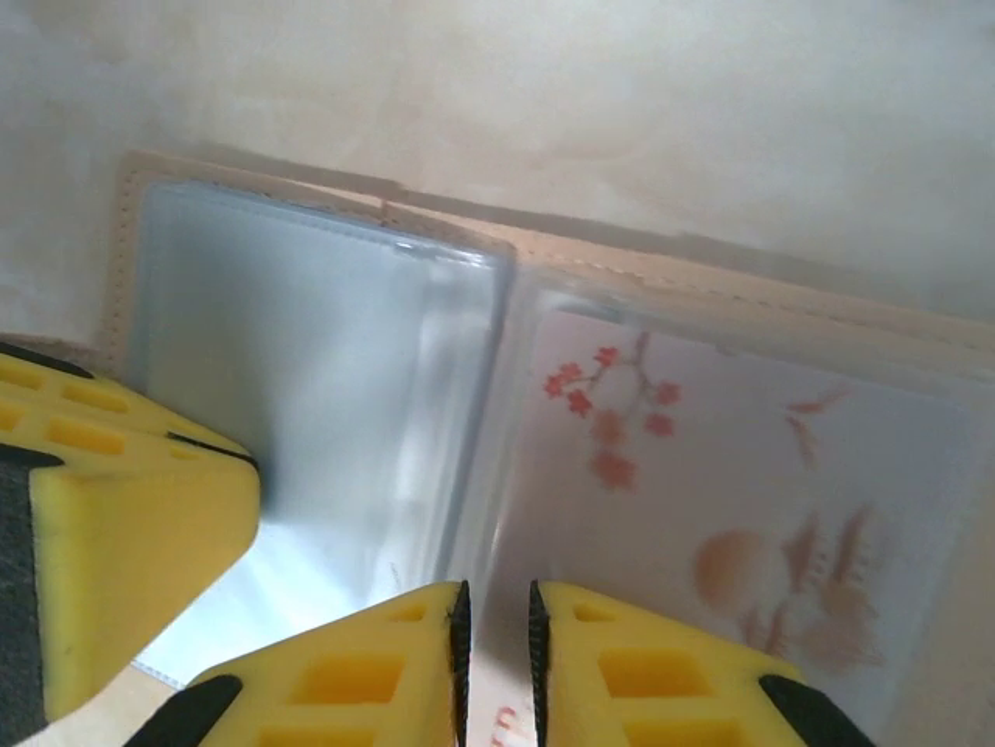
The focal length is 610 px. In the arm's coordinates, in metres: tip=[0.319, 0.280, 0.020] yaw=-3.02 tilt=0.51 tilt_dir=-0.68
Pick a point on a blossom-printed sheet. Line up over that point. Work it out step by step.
Blossom-printed sheet: at (700, 514)
Where the gripper would land: (521, 586)
Offset right in the image ≈ 0.028 m
Offset up in the image ≈ 0.015 m
Image right, in the arm's axes = (cos(yaw), sin(yaw)) = (cos(-3.02), sin(-3.02)) = (-0.993, -0.121)
Image up, in the arm's axes = (-sin(yaw), cos(yaw)) = (0.121, -0.993)
Move = offset right · image right + offset up · image up = 0.028 · (-0.993, -0.121) + 0.015 · (0.121, -0.993) = (-0.026, -0.018) m
Goal = tip + move = (0.319, 0.280) + (-0.026, -0.018) = (0.293, 0.262) m
Distance to move = √((-0.026)² + (-0.018)²) = 0.032 m
Lined up before the move (within 0.02 m)? 0.032 ≥ 0.02, so no
